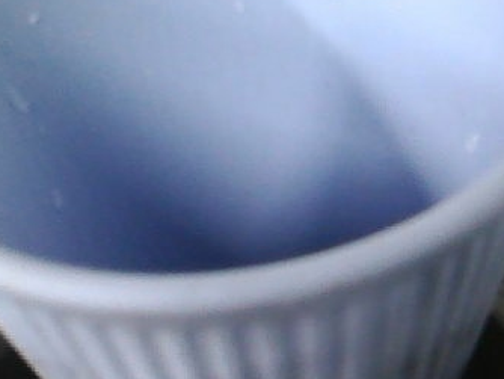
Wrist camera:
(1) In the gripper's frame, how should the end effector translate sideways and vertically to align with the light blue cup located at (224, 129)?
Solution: left by 0.007 meters and up by 0.029 meters
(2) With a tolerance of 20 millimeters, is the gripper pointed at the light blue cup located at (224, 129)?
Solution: no
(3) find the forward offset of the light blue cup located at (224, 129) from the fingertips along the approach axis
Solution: about 0.028 meters
